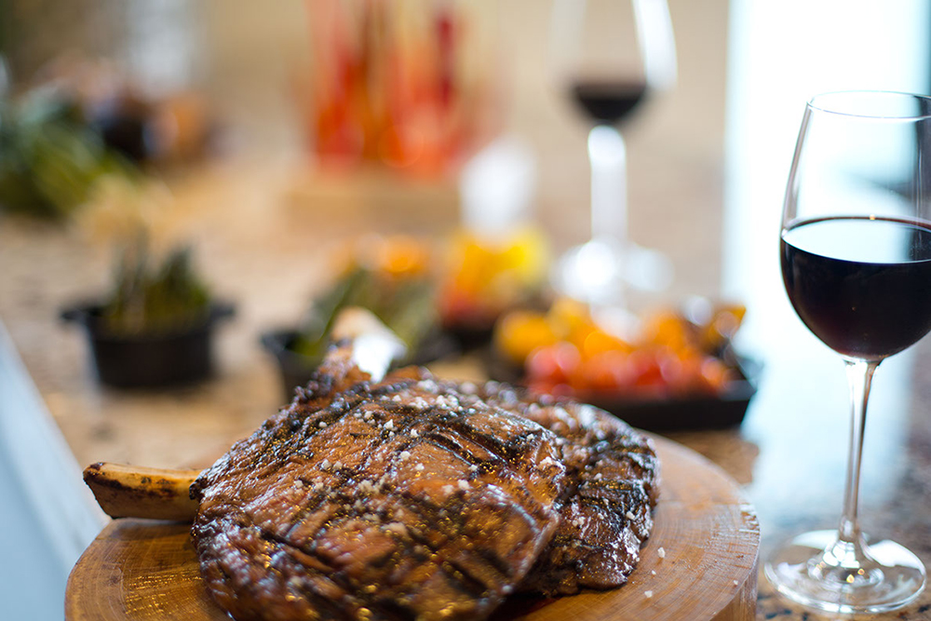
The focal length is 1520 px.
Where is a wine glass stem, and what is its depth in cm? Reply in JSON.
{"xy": [854, 460], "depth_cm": 70.0}
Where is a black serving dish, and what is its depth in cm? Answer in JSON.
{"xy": [308, 365], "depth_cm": 92.2}
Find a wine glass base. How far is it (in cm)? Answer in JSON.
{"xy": [846, 579], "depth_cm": 70.9}
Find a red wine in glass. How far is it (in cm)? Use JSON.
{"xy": [608, 99], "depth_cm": 120.4}
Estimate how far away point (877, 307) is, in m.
0.659
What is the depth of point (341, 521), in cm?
61.1
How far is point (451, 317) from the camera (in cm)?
105.8
